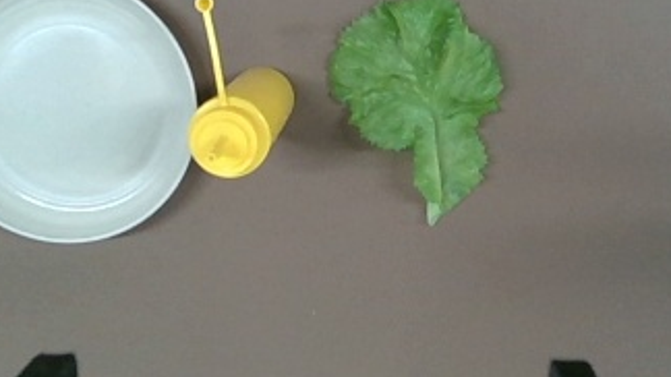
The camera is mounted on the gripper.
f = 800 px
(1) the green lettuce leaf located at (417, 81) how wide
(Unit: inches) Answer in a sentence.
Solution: The physical width of the green lettuce leaf located at (417, 81) comes out to 4.3 in.
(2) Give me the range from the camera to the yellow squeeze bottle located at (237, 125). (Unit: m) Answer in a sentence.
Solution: In camera coordinates, the yellow squeeze bottle located at (237, 125) has a depth of 0.443 m.
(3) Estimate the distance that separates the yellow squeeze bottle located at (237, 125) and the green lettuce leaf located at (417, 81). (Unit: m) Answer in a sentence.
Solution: distance from the yellow squeeze bottle located at (237, 125) to the green lettuce leaf located at (417, 81) is roughly 0.170 m
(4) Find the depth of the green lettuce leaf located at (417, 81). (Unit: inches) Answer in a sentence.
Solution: The green lettuce leaf located at (417, 81) has a depth from the camera of 22.5 in.
